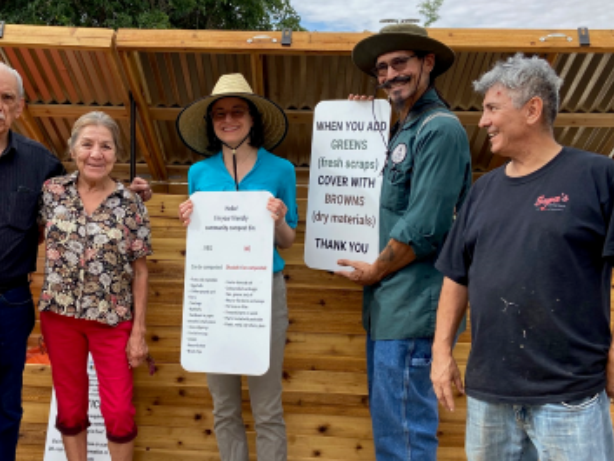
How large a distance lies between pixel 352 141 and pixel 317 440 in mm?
1777

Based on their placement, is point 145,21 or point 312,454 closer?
point 312,454

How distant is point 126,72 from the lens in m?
4.09

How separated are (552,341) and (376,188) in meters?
1.30

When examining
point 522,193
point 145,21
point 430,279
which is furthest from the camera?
point 145,21

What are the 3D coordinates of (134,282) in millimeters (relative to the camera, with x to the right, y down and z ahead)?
(-906, 274, 3340)

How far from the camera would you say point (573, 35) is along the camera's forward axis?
12.1 feet

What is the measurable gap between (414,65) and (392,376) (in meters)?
1.47

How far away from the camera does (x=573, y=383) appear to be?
228cm

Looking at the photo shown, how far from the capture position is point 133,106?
436 centimetres

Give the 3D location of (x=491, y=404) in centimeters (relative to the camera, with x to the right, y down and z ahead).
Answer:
(67, 64, 248)

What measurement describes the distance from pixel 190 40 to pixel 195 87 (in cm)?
72

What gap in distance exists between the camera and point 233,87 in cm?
330

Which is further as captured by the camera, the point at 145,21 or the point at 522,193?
the point at 145,21

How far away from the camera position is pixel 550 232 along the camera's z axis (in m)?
2.27

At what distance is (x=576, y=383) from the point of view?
7.48 feet

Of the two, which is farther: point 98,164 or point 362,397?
point 362,397

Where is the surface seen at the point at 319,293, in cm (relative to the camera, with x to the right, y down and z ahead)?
(6, 36, 380)

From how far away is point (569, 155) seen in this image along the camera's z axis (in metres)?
2.35

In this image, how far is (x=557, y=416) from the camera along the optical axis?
2.31 meters

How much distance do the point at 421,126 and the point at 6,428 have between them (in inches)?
103

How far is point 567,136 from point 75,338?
387cm

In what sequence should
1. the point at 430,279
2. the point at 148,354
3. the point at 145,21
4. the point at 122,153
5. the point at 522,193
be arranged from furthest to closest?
the point at 145,21 → the point at 122,153 → the point at 148,354 → the point at 430,279 → the point at 522,193
